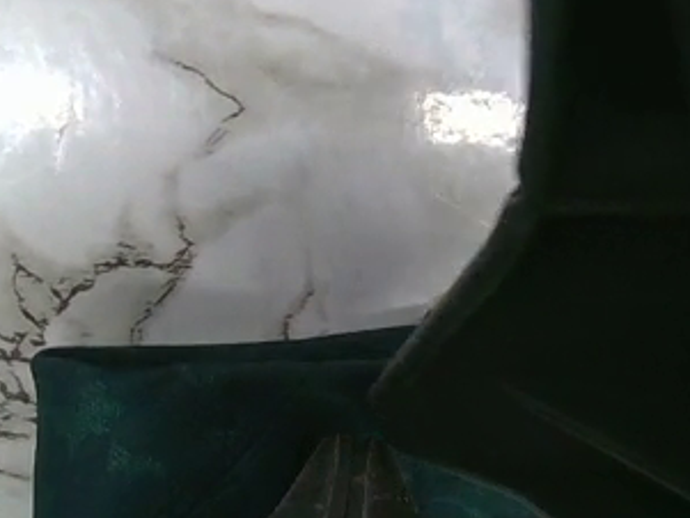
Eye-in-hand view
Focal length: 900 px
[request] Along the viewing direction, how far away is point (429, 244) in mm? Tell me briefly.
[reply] 178 mm or so.
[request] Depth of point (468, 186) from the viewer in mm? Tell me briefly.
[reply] Estimated at 180 mm.
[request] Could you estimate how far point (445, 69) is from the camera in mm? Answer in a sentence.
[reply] I'd estimate 176 mm.
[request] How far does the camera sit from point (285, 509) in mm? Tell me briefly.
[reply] Roughly 109 mm.
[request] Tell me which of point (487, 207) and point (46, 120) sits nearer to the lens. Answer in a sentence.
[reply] Pretty sure it's point (46, 120).
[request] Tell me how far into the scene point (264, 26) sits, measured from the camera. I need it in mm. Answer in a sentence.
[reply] That's 166 mm.
